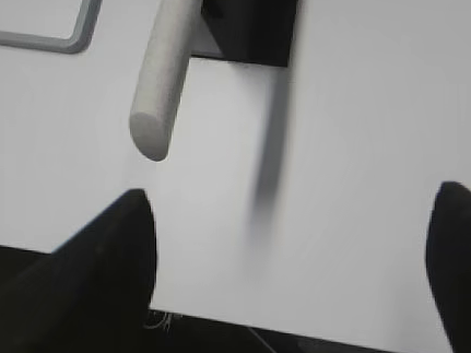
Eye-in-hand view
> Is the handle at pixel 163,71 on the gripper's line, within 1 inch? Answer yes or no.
no
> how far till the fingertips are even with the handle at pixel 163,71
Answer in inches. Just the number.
5.6
